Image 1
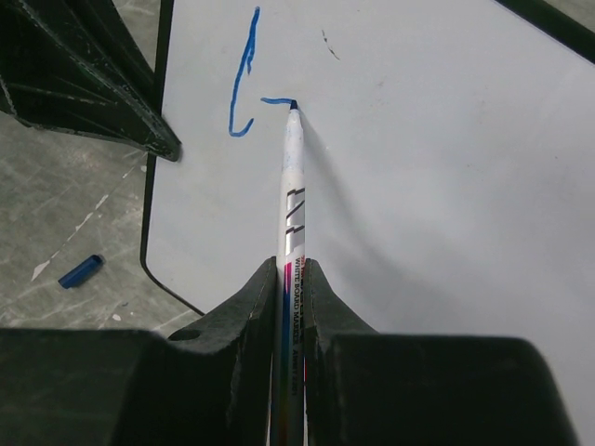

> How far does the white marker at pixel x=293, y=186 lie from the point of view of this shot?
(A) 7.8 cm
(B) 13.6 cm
B
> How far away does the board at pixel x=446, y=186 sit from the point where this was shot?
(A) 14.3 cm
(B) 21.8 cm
A
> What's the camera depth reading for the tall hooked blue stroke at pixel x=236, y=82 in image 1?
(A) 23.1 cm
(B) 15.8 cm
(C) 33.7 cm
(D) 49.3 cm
B
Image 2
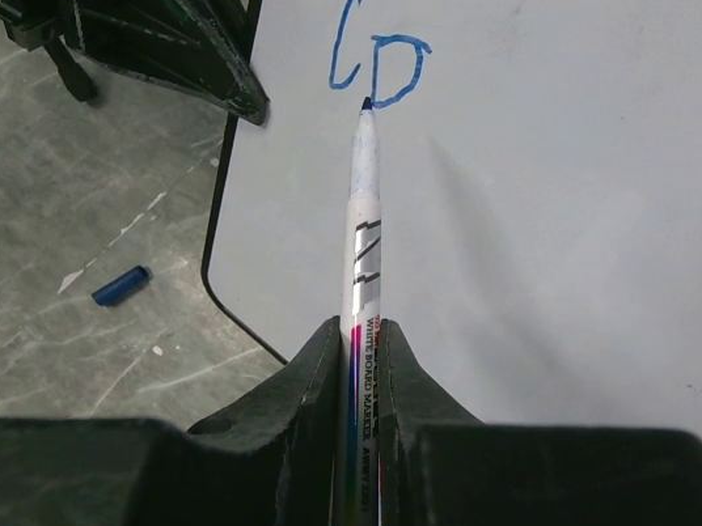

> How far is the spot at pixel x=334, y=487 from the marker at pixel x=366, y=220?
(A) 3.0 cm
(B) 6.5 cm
B
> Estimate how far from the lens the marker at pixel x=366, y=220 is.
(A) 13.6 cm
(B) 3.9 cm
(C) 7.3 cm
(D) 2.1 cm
A
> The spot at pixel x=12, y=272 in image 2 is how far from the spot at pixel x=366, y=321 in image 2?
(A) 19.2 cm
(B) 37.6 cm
B
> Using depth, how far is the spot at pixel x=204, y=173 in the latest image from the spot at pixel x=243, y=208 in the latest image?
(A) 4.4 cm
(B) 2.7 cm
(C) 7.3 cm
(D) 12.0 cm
D
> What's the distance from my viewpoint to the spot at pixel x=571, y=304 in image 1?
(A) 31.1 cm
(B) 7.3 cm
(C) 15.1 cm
C
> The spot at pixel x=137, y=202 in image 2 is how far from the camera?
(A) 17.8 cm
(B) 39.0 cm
B
